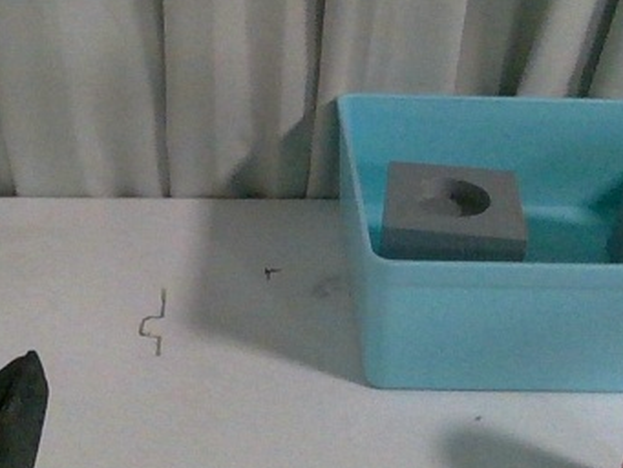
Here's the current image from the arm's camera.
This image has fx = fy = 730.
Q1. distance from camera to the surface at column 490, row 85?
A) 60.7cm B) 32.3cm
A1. A) 60.7cm

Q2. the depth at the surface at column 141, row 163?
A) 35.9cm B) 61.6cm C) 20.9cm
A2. B) 61.6cm

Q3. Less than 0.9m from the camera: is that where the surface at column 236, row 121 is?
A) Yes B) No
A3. A) Yes

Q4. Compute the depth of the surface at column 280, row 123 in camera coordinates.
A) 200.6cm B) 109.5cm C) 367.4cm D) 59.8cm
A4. D) 59.8cm

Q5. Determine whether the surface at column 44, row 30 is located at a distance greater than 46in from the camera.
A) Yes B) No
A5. B) No

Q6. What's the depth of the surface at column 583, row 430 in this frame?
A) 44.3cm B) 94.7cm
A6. A) 44.3cm

